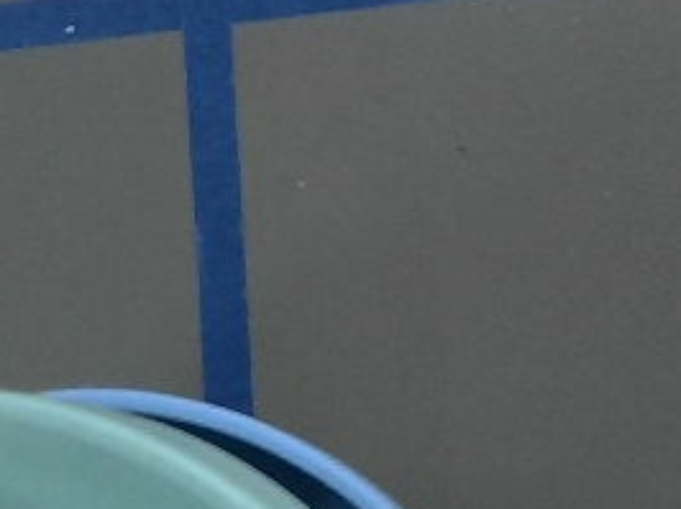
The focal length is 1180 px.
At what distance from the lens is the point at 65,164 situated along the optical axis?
24.3 centimetres

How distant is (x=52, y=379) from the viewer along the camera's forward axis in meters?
0.242

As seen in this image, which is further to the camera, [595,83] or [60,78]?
[60,78]

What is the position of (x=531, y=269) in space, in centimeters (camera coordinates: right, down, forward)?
(3.6, 0.3, 22.1)

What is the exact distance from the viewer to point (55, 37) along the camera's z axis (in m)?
0.245

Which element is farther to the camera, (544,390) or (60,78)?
(60,78)

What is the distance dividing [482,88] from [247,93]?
0.047m

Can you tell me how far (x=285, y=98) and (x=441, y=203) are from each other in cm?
3.8

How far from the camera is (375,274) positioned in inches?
8.96

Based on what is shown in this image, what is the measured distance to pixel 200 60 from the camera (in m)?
0.237

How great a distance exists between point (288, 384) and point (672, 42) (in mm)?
98

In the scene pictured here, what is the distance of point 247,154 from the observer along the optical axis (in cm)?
23.5

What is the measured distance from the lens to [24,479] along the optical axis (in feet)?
0.633

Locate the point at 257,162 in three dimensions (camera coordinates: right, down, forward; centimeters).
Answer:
(-1.6, -1.8, 23.4)

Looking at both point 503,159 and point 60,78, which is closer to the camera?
point 503,159

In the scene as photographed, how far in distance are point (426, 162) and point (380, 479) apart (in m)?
0.061

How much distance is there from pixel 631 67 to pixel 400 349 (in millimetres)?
68

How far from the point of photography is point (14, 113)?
0.246 metres

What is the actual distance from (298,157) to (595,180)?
0.189ft

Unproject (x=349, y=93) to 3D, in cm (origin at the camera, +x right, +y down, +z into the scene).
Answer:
(0.2, -3.1, 23.0)

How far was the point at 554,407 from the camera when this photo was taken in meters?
0.219
